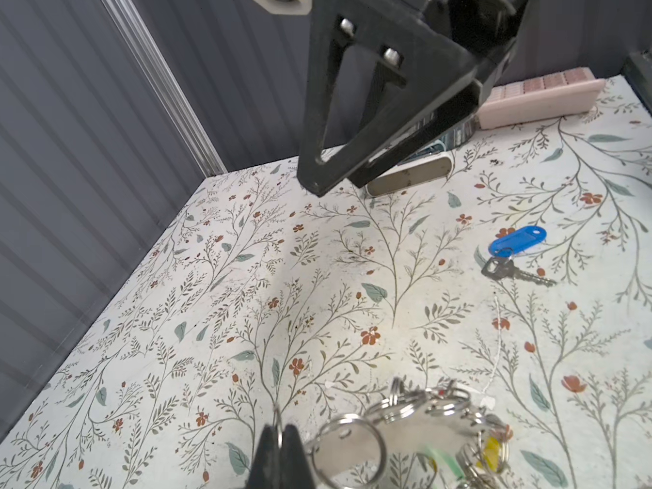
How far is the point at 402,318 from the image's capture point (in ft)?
1.04

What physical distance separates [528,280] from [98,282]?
0.61m

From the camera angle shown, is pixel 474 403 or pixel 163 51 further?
pixel 163 51

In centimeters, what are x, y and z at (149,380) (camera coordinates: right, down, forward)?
(-21.1, 15.2, 35.8)

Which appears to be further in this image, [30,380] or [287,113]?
[287,113]

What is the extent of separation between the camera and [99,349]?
0.43 meters

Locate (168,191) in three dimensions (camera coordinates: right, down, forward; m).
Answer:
(-0.346, -0.108, 0.677)

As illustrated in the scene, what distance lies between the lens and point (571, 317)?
274mm

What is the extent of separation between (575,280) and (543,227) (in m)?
0.06

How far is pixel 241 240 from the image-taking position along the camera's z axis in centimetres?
50.4

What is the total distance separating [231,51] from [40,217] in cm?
42.4

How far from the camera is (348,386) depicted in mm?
284

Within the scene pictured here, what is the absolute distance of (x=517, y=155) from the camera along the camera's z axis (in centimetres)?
42.6

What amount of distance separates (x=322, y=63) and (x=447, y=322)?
235 millimetres

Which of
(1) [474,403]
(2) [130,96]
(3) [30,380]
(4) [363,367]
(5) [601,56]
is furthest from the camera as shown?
(2) [130,96]

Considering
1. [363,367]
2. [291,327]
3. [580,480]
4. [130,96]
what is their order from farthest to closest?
[130,96], [291,327], [363,367], [580,480]

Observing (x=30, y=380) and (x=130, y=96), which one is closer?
(x=30, y=380)

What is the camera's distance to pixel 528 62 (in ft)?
1.72

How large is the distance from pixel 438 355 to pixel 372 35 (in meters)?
0.23

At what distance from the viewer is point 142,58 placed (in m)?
0.62

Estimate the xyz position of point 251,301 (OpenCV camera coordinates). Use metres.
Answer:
(-0.095, 0.068, 0.398)

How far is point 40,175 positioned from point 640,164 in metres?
0.74

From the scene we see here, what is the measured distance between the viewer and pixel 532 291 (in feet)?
0.98
